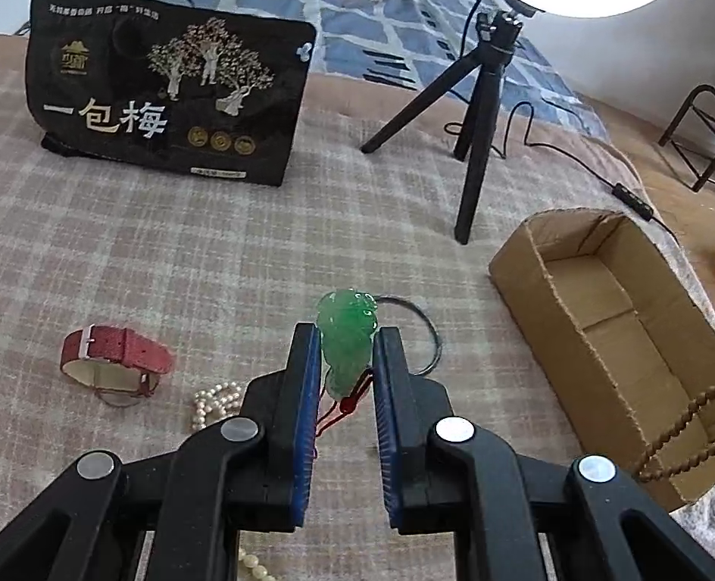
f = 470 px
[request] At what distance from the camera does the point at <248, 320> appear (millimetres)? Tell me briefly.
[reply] Its depth is about 307 millimetres.
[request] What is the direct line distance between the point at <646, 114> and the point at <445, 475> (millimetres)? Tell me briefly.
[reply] The distance is about 2404 millimetres.
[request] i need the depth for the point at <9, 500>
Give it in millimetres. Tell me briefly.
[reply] 187 millimetres or so.
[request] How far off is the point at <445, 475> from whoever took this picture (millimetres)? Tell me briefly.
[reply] It's 77 millimetres away.
